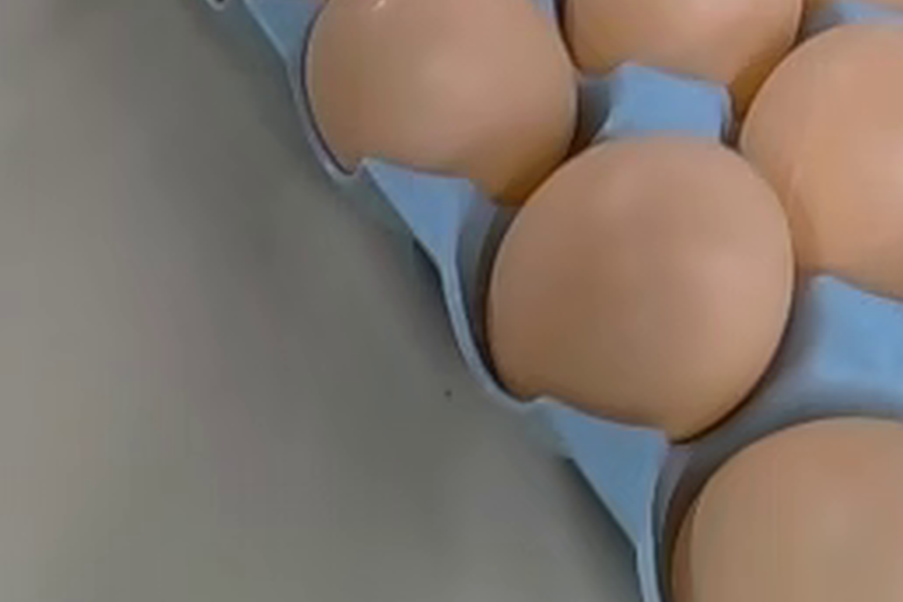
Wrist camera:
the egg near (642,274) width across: 3.9 centimetres
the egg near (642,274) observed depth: 18.5 centimetres
